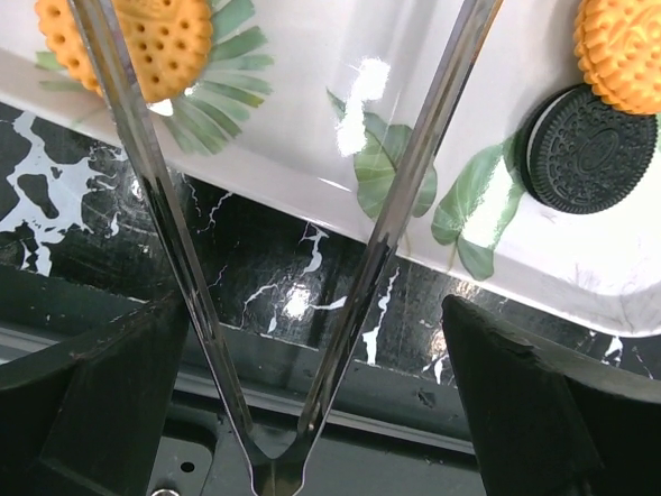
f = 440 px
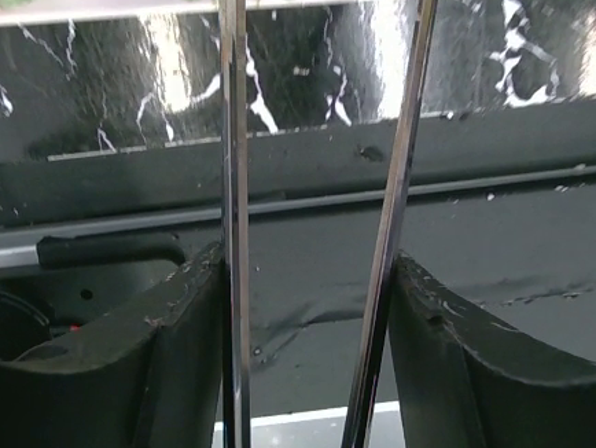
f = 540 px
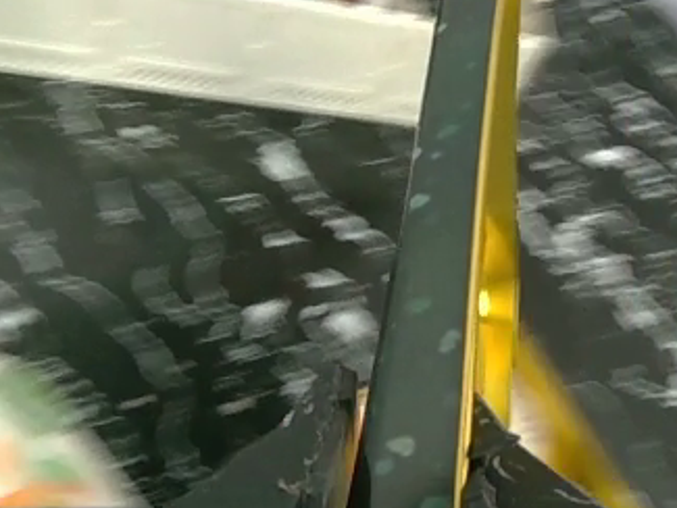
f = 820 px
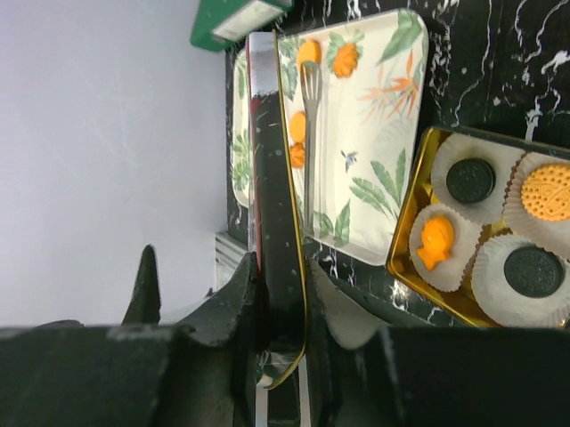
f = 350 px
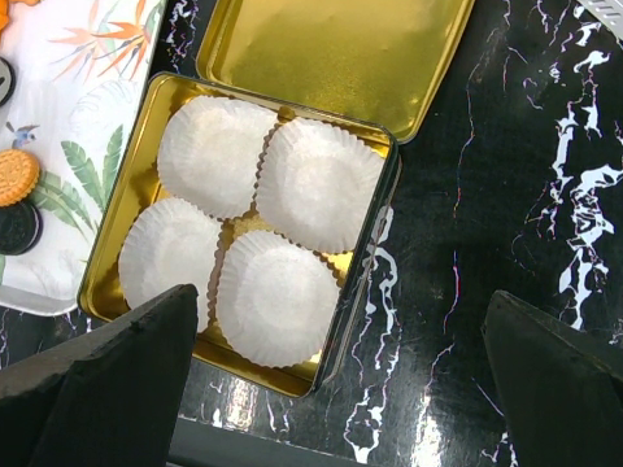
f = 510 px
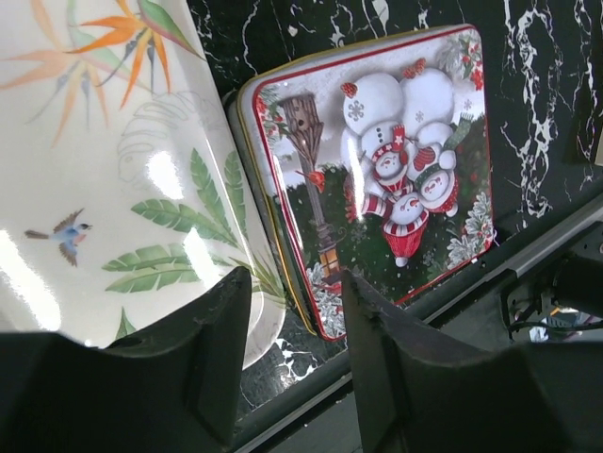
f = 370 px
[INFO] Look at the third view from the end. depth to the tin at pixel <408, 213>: 39 centimetres
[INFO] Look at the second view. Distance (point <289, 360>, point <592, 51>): 21 centimetres
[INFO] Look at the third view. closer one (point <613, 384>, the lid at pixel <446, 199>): The lid at pixel <446, 199>
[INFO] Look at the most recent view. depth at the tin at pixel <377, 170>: 23 centimetres
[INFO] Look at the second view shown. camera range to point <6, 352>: 24 centimetres
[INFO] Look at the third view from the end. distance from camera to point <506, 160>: 32 centimetres
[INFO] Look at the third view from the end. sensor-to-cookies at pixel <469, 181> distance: 34 centimetres
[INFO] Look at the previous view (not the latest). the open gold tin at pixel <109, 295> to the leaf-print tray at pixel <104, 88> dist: 16 centimetres
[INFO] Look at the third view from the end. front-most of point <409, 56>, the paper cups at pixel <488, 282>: The paper cups at pixel <488, 282>
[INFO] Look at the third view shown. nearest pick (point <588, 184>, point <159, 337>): Point <159, 337>
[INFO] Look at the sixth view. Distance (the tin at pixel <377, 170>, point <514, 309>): 30 centimetres
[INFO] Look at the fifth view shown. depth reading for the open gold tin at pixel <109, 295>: 36 centimetres
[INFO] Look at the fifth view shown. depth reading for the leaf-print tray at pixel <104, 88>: 41 centimetres
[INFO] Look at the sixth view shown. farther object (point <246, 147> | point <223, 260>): Point <223, 260>
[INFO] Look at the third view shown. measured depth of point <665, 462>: 47 centimetres
